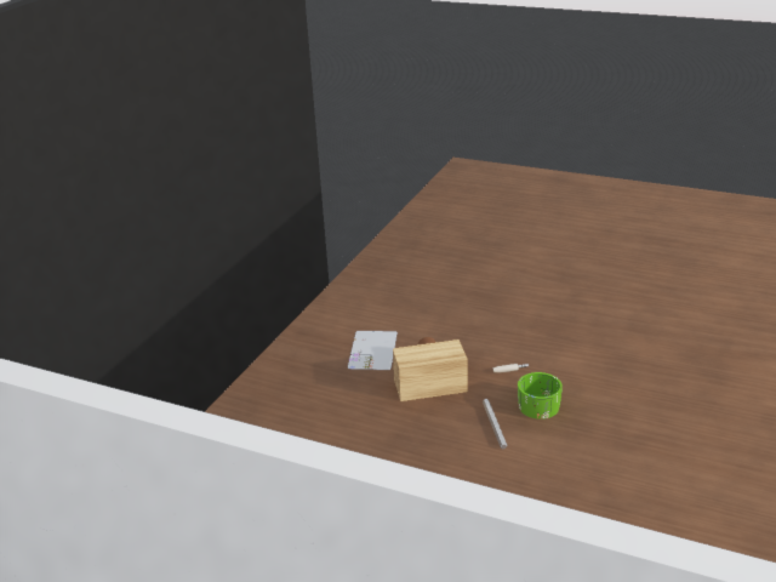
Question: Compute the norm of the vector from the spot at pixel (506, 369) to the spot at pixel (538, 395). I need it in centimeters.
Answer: Approximately 6.1 cm.

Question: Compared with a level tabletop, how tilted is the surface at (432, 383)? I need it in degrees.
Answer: Approximately 90 degrees.

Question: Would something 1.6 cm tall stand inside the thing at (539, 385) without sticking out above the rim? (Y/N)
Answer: Y.

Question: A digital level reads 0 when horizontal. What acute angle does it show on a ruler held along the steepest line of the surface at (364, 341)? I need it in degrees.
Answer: Approximately 0 degrees.

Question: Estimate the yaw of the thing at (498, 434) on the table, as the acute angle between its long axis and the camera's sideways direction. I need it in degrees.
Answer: Approximately 81 degrees.

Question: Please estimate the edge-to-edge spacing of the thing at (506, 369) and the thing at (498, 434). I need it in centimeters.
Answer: Approximately 5.9 cm.

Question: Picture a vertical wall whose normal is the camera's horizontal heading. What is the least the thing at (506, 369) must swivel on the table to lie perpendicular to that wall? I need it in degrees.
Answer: Approximately 81 degrees.

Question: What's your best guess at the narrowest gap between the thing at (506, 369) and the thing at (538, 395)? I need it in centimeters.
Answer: Approximately 5.0 cm.

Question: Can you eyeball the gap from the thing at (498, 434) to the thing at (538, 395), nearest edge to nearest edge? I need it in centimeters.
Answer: Approximately 3.1 cm.

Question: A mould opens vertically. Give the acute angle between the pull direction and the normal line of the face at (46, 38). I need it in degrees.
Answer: Approximately 90 degrees.

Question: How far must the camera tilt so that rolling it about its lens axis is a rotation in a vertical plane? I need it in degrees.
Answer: Approximately 30 degrees.

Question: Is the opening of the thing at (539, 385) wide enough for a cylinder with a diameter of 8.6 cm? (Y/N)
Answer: N.

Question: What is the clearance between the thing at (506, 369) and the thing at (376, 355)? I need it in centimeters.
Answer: Approximately 12.5 cm.

